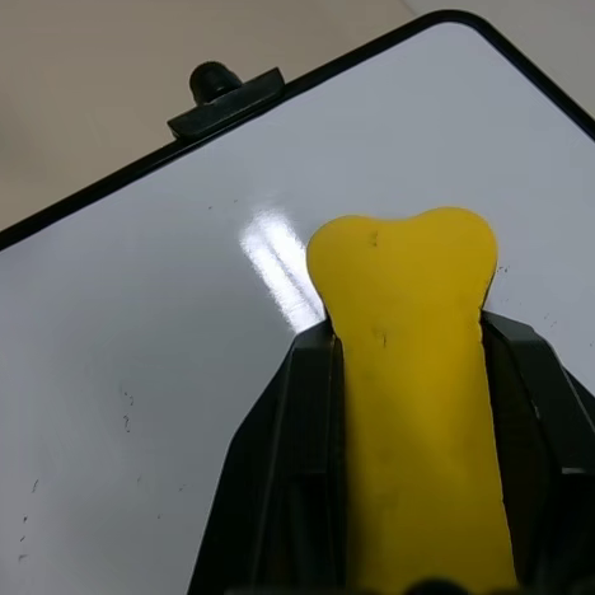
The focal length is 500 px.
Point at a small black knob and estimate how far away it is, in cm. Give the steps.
Pixel: (211, 79)
Edge pixels: (191, 90), (229, 71)
Span in the image = sqrt((229 - 191)^2 + (90 - 71)^2) = 42 px
Physical span ≈ 1.1 cm
Depth = focal length * physical span / span in the image = 500 * 1.1 / 42 = 13.1 cm
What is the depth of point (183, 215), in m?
0.12
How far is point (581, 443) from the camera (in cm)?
6.5
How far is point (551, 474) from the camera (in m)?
0.06
